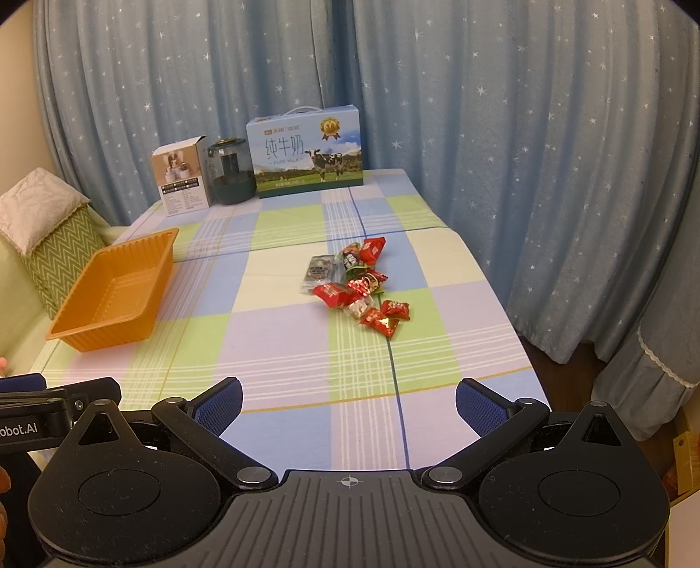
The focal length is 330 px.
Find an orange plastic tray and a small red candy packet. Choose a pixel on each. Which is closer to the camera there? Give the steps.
Orange plastic tray: at (110, 306), depth ≈ 50.3 cm
Small red candy packet: at (397, 310), depth ≈ 42.7 cm
Comparison: 42.7 < 50.3
Answer: small red candy packet
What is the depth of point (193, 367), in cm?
39.1
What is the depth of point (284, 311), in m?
0.465
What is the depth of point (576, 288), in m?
1.012
